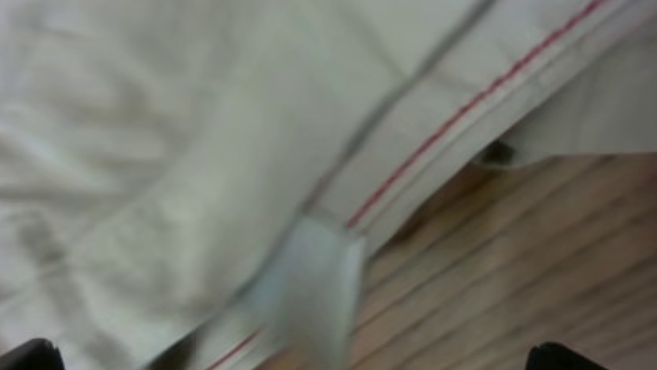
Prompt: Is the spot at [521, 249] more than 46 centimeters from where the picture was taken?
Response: No.

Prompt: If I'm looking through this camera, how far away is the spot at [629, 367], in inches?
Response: 7.1

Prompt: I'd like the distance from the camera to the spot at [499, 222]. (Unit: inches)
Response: 7.5

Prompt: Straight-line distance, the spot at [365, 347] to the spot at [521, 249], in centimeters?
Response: 7.6

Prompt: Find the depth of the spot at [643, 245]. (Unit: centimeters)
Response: 17.4

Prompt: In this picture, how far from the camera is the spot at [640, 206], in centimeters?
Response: 17.3

